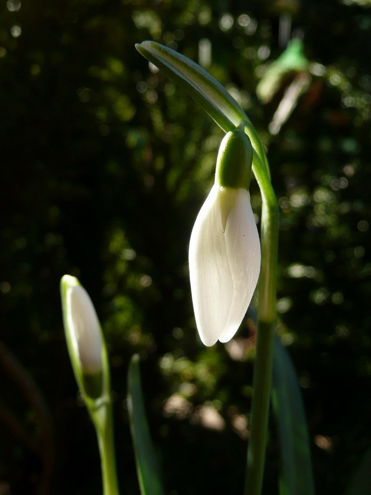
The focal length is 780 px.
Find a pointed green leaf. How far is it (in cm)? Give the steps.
Pixel: (202, 90)
Edges: (143, 41), (268, 167)
Span in pixels = √((268 − 143)² + (167 − 41)²) = 177 px
Actual span ≈ 2.6 cm
Distance = focal length × actual span / span in pixels = 780 × 2.6 / 177 = 11.5 cm
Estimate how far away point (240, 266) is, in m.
0.11
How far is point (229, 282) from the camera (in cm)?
10.7
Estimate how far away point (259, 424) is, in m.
0.12
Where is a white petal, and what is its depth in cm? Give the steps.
Pixel: (209, 271)
Edges: (212, 344), (213, 186)
Span in pixels = √((213 − 212)² + (344 − 186)²) = 158 px
Actual span ≈ 2.2 cm
Distance = focal length × actual span / span in pixels = 780 × 2.2 / 158 = 10.9 cm
